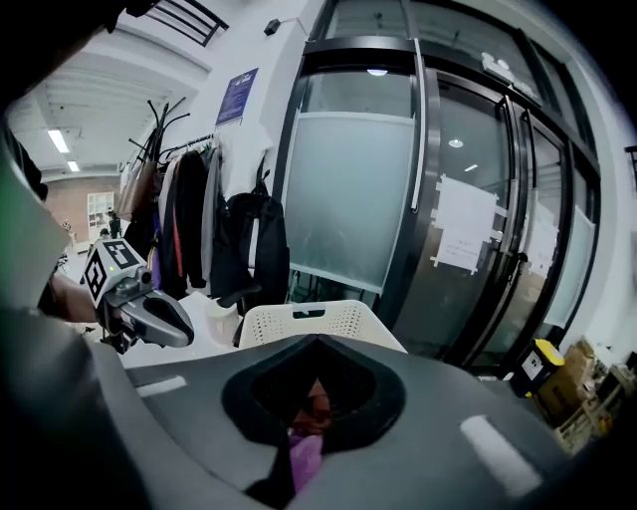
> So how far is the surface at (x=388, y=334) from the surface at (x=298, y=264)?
1.002 m
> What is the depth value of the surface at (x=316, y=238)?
1.096 m
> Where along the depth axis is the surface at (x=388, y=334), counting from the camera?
0.242 m
